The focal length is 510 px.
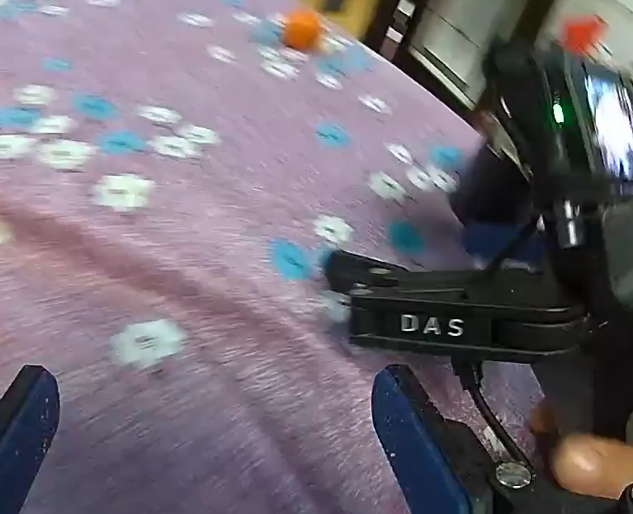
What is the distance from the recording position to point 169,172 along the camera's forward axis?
0.843ft

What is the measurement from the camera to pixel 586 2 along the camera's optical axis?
1.667m

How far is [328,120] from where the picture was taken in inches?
13.98

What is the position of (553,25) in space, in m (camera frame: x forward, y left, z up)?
(1.821, -1.042, 0.934)

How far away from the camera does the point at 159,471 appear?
0.154 meters

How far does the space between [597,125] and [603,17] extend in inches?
80.55

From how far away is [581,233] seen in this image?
0.490 ft

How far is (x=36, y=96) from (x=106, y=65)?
0.065 metres

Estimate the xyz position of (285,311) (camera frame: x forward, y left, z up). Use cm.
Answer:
(22.2, 1.3, -2.4)

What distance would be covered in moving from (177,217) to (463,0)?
7.510 feet

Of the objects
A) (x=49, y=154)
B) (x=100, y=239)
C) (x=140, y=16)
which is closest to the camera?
(x=100, y=239)

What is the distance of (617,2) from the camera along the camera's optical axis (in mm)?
1567

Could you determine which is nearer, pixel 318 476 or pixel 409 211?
pixel 318 476

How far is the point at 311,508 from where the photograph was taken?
0.165 m

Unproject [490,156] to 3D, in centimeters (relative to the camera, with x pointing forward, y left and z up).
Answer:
(30.0, -11.0, 6.0)

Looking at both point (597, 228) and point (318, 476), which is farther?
point (318, 476)

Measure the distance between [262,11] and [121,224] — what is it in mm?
349

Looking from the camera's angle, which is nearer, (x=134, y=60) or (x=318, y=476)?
(x=318, y=476)

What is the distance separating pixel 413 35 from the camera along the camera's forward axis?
7.529ft

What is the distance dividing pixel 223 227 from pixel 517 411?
0.174 m

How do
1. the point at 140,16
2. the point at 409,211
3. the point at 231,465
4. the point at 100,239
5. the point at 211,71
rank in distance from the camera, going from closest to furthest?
1. the point at 231,465
2. the point at 100,239
3. the point at 409,211
4. the point at 211,71
5. the point at 140,16

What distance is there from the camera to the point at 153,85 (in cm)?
31.2

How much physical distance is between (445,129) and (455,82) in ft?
6.590
